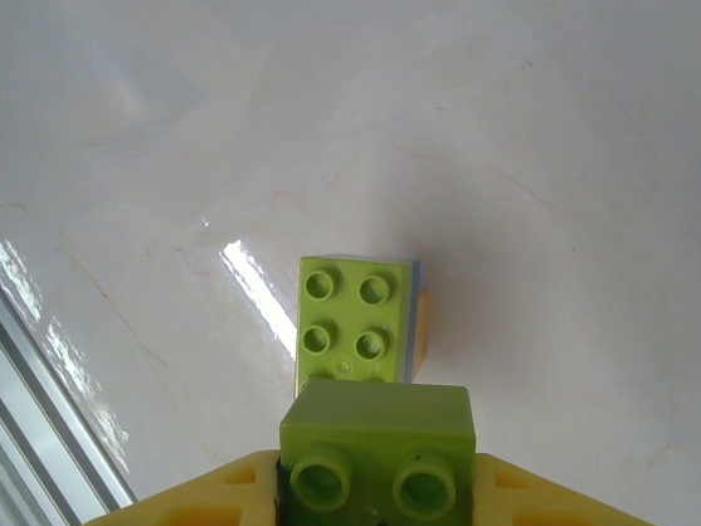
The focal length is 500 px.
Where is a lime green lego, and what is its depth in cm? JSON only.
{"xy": [378, 456], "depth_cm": 8.1}
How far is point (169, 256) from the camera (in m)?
0.243
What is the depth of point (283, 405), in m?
0.239
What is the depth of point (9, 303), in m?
0.269
